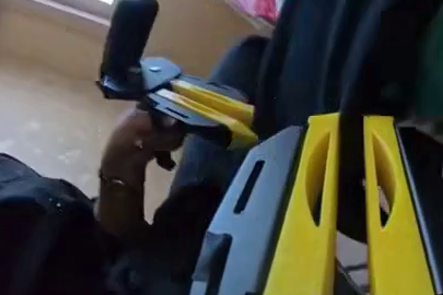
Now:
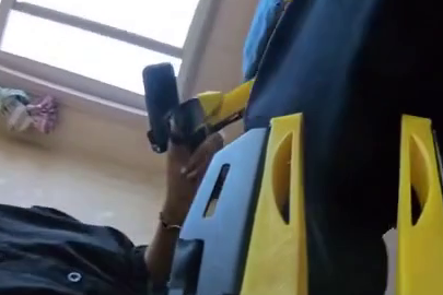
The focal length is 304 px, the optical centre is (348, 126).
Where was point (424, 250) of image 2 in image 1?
moved
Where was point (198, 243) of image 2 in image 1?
on the gripper
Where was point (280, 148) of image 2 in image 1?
moved
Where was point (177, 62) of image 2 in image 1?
out of view
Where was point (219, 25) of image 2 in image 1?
out of view
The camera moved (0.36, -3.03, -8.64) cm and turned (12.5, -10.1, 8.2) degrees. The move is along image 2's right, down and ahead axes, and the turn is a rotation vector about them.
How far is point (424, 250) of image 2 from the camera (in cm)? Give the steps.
In image 1: it moved, so can't triangulate
Depth ≈ 7.0 cm
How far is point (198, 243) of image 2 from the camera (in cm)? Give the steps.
In image 1: it moves with the camera, so can't triangulate
Depth ≈ 7.2 cm
